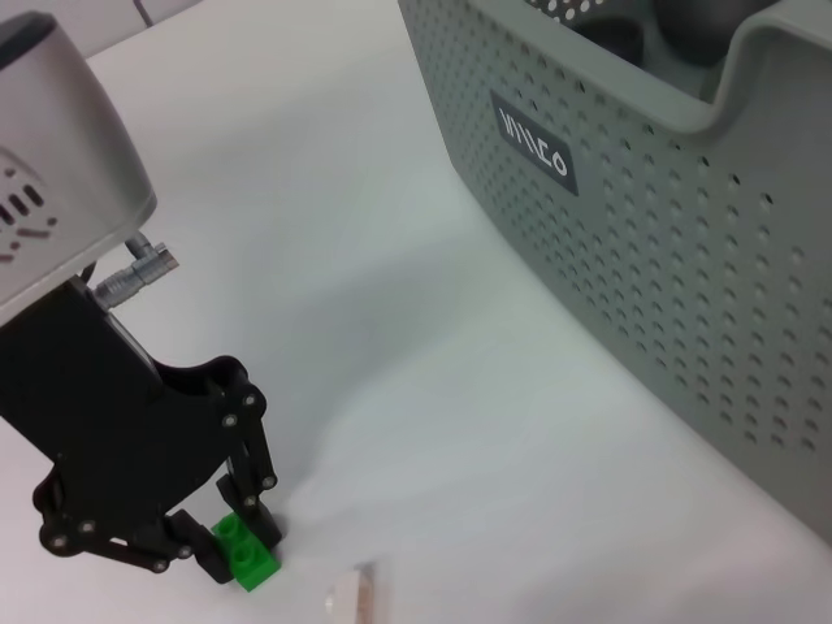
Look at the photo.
Input: From the image, estimate how long the green block really is. A rough figure will do. Answer in a sentence.
Output: My estimate is 30 millimeters.
